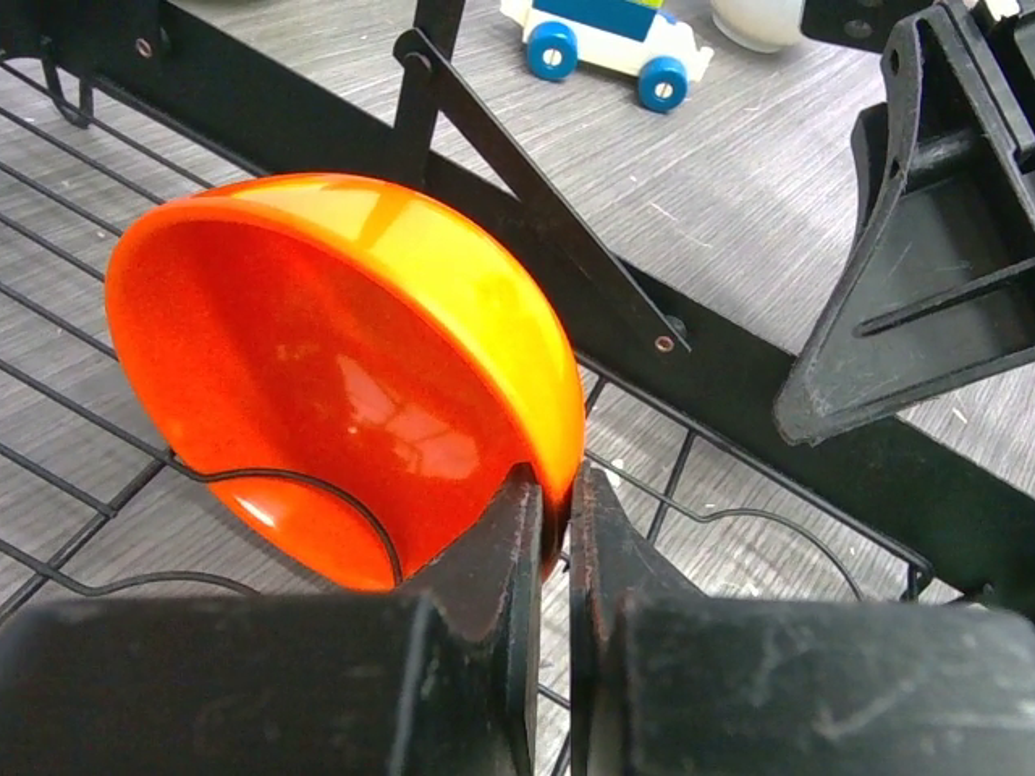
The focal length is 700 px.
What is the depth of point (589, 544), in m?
0.10
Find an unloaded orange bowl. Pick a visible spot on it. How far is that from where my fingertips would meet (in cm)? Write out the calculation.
Where the fingertips would meet: pixel (559, 476), depth ≈ 14.9 cm
Unloaded orange bowl: pixel (345, 348), depth ≈ 17.3 cm
Forward = object depth - fingertip depth = 17.3 - 14.9 = 2.4 cm
Right of the fingertips ≈ -5.4 cm
Down from the fingertips ≈ -2.9 cm
Straight-line distance = sqrt(forward^2 + right^2 + down^2) = sqrt(2.4^2 + (-5.4)^2 + (-2.9)^2) = 6.6 cm
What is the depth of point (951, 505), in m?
0.21
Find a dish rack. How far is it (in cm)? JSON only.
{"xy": [63, 112], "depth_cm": 26.1}
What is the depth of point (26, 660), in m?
0.03
